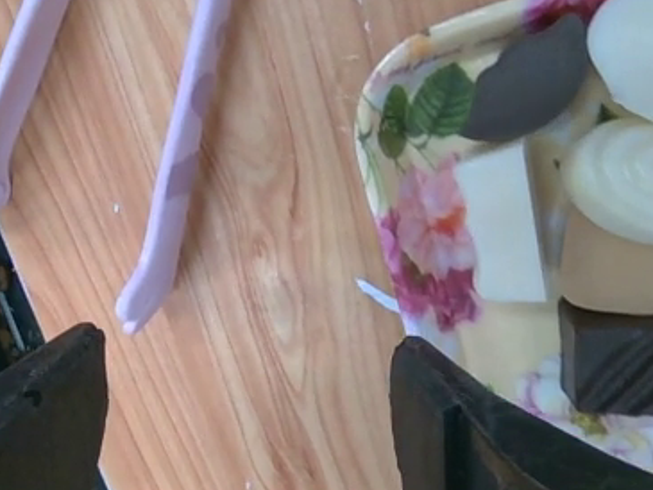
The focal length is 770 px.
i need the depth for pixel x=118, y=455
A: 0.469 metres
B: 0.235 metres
B: 0.235 metres
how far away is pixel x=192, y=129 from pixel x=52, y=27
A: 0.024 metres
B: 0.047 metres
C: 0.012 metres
B: 0.047 metres
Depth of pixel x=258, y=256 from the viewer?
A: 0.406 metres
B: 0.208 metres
B: 0.208 metres
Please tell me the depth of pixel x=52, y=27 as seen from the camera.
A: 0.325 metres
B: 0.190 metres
B: 0.190 metres
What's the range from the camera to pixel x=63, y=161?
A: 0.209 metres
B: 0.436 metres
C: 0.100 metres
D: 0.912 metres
A: 0.209 metres
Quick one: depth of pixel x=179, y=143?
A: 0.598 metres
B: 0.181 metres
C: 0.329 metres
B: 0.181 metres
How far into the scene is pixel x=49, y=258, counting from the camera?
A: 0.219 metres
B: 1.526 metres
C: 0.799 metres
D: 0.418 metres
A: 0.219 metres
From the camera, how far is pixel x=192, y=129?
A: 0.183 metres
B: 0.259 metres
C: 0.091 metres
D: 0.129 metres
A: 0.183 metres
